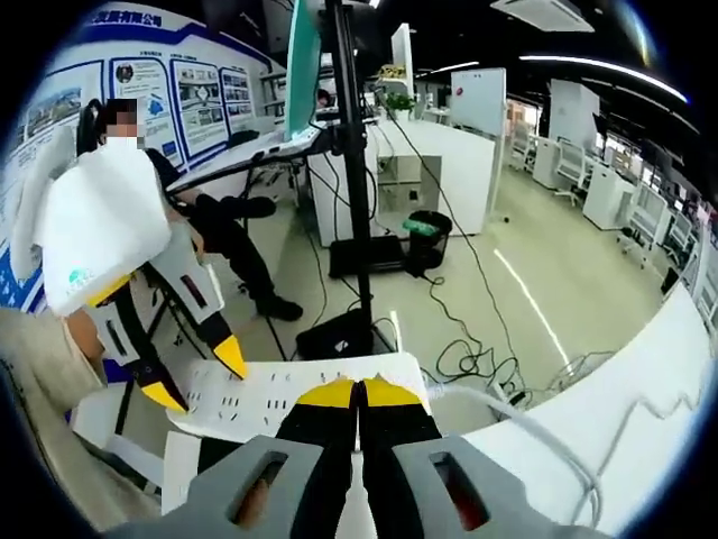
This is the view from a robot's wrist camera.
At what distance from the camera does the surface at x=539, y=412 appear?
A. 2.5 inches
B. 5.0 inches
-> B
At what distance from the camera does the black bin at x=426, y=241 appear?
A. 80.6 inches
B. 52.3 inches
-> B
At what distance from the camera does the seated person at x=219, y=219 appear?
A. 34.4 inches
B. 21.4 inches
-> A
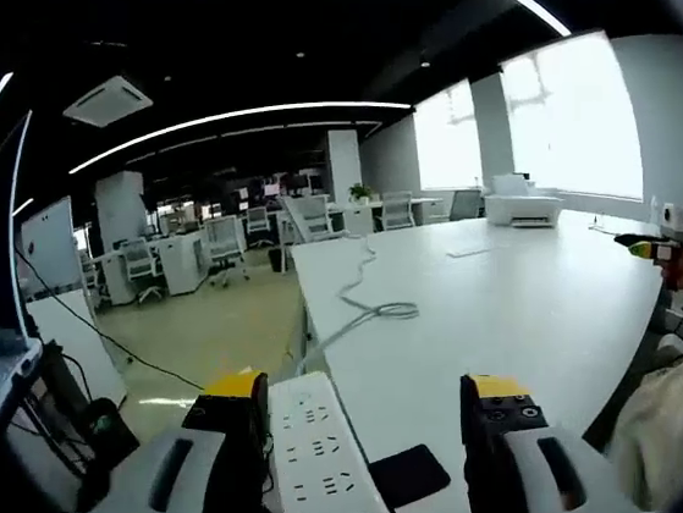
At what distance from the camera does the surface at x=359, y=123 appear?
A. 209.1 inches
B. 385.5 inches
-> A
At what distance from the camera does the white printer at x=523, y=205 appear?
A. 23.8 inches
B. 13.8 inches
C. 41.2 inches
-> C
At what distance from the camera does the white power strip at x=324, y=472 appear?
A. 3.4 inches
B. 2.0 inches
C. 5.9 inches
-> C
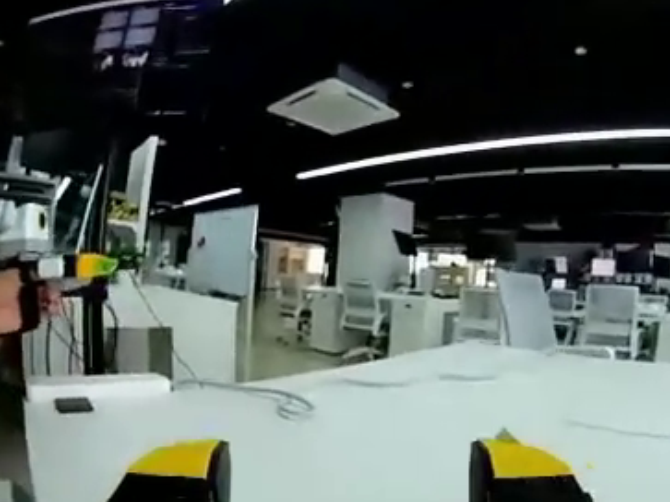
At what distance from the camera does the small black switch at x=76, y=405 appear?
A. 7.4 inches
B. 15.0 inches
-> B
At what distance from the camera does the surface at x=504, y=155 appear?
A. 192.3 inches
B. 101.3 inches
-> A
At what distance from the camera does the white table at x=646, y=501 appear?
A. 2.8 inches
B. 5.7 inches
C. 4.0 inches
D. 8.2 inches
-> D
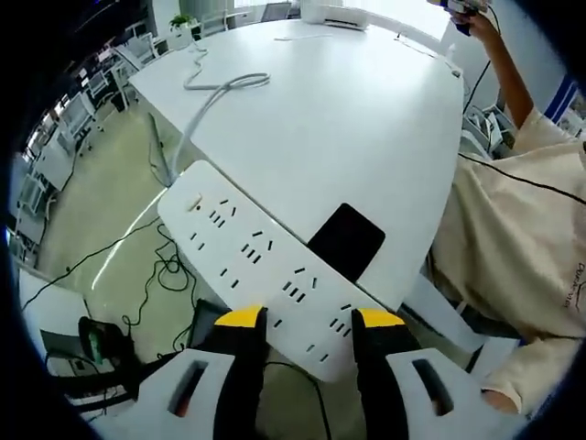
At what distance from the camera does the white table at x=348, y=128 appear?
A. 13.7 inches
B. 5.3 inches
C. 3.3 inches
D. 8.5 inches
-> D
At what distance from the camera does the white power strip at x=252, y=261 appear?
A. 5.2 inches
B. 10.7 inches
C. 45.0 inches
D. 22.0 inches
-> A
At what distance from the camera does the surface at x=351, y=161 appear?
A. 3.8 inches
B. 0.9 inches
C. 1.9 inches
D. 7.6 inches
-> D
